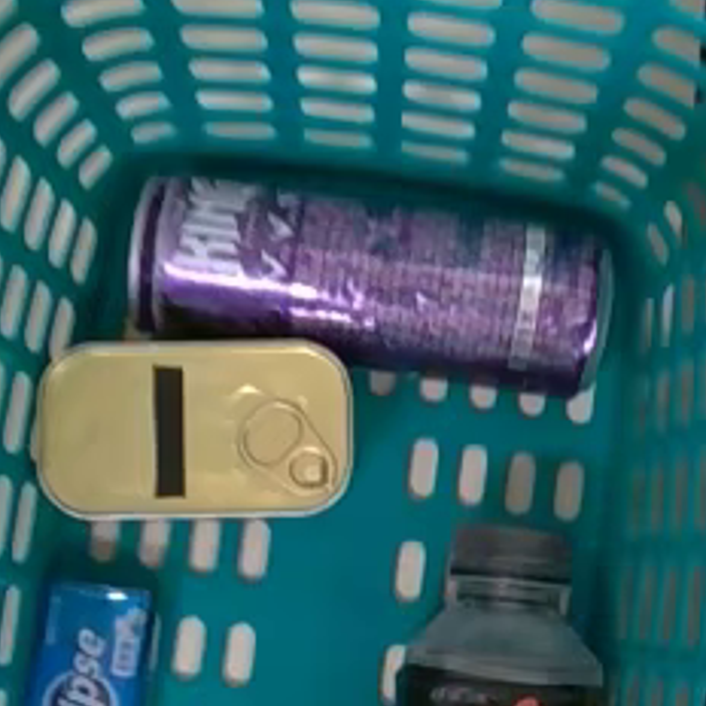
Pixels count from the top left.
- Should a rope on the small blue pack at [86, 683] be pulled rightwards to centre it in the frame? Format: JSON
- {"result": "yes"}
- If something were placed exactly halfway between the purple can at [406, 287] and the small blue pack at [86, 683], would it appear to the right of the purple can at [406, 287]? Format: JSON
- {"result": "no"}
